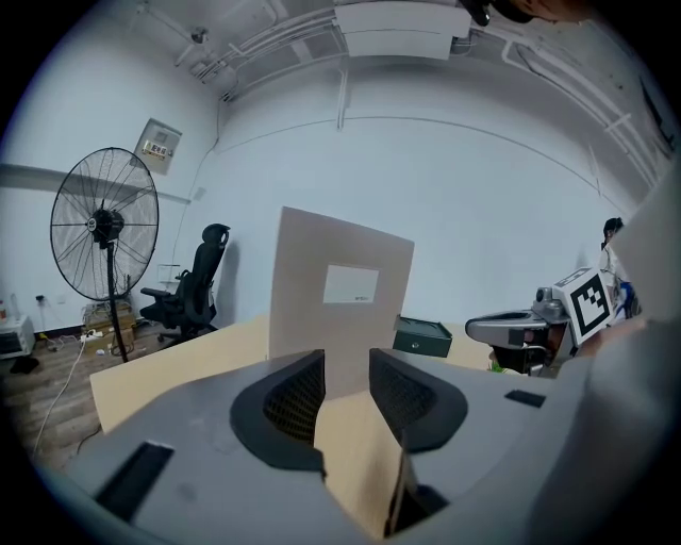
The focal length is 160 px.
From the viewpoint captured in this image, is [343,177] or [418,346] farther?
[343,177]

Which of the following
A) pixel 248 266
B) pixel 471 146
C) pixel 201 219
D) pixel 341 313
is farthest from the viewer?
pixel 201 219

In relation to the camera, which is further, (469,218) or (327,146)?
(327,146)

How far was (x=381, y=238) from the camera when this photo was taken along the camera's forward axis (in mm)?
243

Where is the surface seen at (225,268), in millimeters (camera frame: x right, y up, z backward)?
(-1111, 32, -1317)

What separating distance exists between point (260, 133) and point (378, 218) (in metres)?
1.497

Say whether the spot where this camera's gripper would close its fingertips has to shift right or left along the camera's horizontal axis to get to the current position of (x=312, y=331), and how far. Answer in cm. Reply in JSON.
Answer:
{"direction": "left", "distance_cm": 5.1}

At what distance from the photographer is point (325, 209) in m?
1.035

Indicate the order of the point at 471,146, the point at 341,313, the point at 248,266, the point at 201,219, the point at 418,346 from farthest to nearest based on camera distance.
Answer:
the point at 201,219
the point at 248,266
the point at 471,146
the point at 418,346
the point at 341,313

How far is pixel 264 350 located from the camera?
365 mm

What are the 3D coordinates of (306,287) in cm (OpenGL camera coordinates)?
(-4.6, -2.0, -20.3)

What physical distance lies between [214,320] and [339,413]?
6.105 feet

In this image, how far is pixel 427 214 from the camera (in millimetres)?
861

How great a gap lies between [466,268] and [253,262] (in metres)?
1.507

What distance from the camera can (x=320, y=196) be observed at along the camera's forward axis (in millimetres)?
1040

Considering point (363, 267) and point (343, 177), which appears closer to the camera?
point (363, 267)

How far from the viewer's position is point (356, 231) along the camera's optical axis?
0.221 m

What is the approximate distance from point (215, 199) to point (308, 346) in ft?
6.367

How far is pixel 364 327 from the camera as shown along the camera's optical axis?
25.9cm

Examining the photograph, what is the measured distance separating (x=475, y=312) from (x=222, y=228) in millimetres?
1824

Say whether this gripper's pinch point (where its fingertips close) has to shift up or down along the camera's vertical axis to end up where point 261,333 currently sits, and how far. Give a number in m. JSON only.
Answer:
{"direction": "down", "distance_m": 0.136}

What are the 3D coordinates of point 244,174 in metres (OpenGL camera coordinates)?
(-0.931, 0.928, -1.237)

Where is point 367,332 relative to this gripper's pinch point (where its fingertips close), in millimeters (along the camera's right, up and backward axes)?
(34, -51, -155)

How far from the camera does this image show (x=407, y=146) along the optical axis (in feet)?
2.857

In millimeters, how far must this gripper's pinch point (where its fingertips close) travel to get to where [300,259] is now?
123

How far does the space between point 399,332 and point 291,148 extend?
1491mm

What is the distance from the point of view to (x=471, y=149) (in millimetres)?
749
